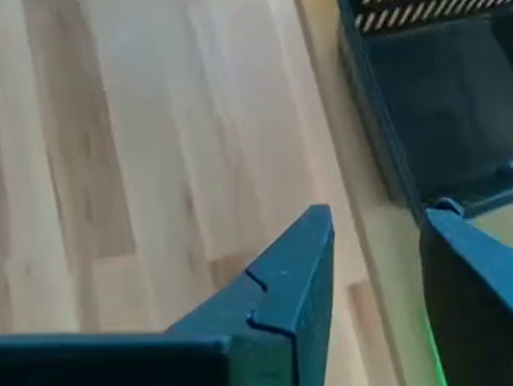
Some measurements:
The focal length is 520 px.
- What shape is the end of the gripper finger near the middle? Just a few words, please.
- Tapered, like a wedge
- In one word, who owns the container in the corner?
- Unknown
- The black basket at (505, 64): still ahead of the fingertips after they advance 13 cm in the direction they face?
- yes
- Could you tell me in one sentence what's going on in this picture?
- Dark gripper fingers reach over a light wood-patterned surface, with part of a dark plastic basket at the upper right.
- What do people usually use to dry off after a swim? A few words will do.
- A towel
- how far left or right do the fingers have to go to be in line with the black basket at (505, 64)
- right by 9.2 cm
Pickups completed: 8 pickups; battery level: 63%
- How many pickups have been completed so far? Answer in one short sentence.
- 8 pickups have been completed.
